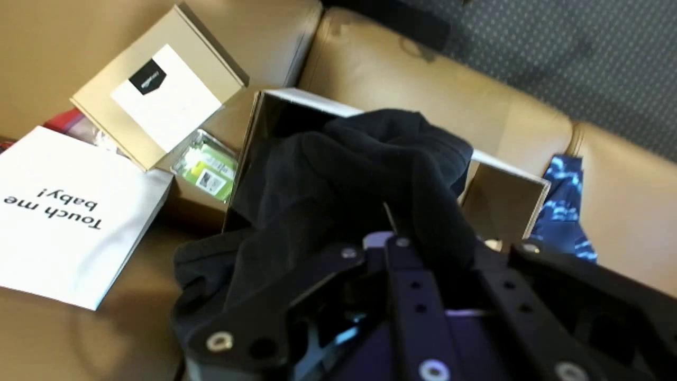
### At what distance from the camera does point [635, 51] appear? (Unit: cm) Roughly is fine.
Close to 128 cm.

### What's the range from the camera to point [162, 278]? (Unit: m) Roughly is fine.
That's 0.58 m.

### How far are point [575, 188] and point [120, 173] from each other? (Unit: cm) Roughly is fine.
About 88 cm apart.

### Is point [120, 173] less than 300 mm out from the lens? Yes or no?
no

